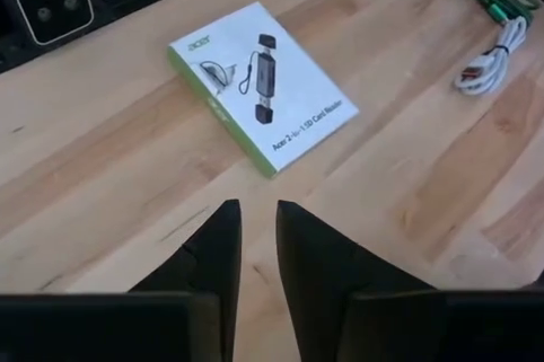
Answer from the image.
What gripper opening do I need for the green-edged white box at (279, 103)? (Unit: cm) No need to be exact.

11 centimetres

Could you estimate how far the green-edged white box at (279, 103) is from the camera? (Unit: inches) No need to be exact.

10 inches

